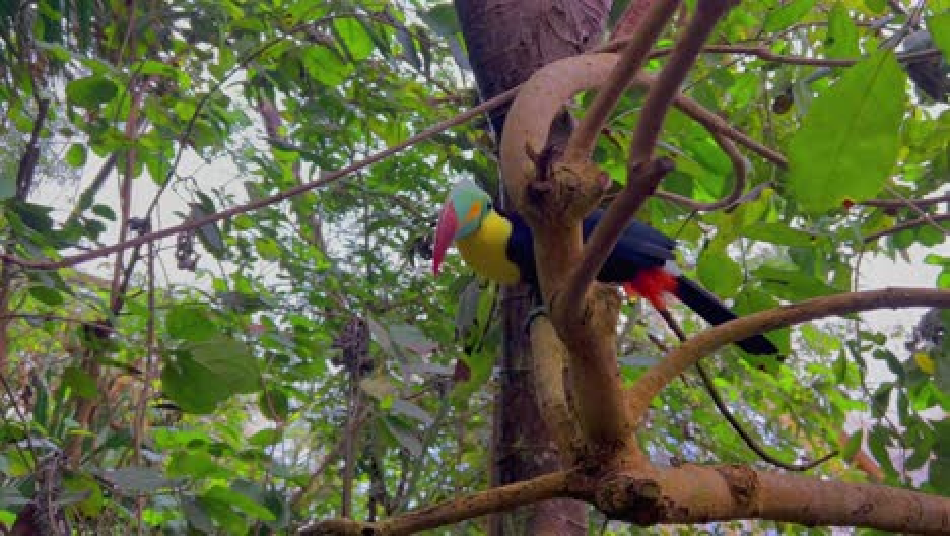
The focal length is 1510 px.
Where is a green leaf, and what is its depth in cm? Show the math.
Position in the image: (849, 137)
Endpoints: (808, 212), (894, 57)
Span in pixels = sqrt((894 - 808)^2 + (212 - 57)^2) = 177 px
Actual span: about 14.6 cm
Depth = focal length * actual span / span in pixels = 1510 * 14.6 / 177 = 124.6 cm
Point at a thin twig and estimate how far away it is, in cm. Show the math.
Position in the image: (731, 415)
Endpoints: (658, 311), (794, 470)
Span in pixels = sqrt((794 - 658)^2 + (470 - 311)^2) = 209 px
Actual span: about 23.4 cm
Depth = focal length * actual span / span in pixels = 1510 * 23.4 / 209 = 169.1 cm
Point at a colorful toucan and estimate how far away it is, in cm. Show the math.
Position in the image: (624, 262)
Endpoints: (441, 218), (774, 348)
Span in pixels = sqrt((774 - 441)^2 + (348 - 218)^2) = 357 px
Actual span: about 47.3 cm
Depth = focal length * actual span / span in pixels = 1510 * 47.3 / 357 = 200.1 cm
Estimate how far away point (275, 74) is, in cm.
255.7
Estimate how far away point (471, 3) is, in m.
1.88
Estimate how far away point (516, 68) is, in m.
1.82
